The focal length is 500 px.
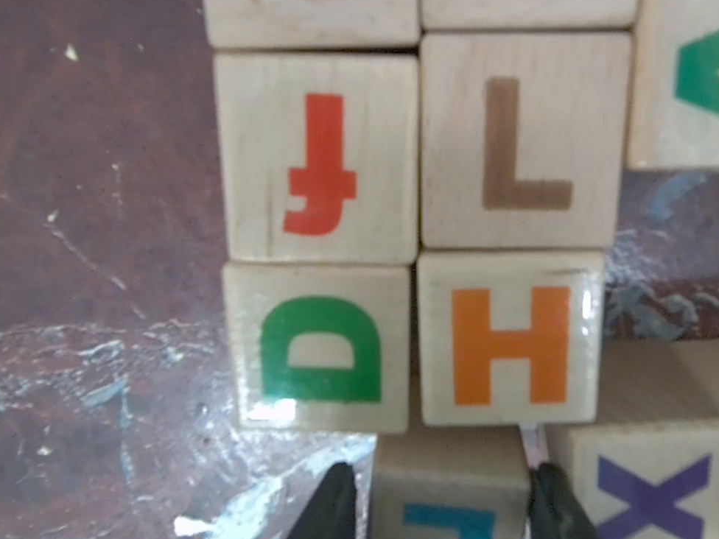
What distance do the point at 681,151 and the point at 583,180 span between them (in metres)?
0.015

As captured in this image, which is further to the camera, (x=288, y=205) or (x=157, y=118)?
(x=157, y=118)

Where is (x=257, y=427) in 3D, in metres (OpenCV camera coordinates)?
(-0.017, 0.025, 0.093)

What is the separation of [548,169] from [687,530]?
69mm

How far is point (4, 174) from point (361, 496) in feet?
0.347

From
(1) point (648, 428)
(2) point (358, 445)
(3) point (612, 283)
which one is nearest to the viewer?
(1) point (648, 428)

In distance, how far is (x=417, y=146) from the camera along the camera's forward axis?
0.237 ft

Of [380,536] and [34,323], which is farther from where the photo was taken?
[34,323]

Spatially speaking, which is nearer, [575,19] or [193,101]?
[575,19]

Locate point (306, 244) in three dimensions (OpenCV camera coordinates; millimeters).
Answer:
(-8, -4, 80)

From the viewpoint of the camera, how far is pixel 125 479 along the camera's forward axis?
14.2 centimetres

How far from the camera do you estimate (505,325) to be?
0.079m

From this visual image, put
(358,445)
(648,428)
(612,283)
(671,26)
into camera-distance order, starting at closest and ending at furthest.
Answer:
(671,26) < (648,428) < (612,283) < (358,445)

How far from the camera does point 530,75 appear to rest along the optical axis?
6.5cm

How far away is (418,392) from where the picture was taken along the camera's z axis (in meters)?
0.096

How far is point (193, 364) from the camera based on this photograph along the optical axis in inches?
5.02

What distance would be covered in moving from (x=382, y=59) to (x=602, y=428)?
6.9 centimetres

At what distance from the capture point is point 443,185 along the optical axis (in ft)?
0.240

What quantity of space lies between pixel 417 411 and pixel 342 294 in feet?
0.102

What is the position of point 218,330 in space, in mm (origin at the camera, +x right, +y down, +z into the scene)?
(-31, 12, 123)

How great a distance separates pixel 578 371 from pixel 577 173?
3.1 cm

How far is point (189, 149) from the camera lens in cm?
10.9

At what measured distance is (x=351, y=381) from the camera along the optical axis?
8.7 centimetres
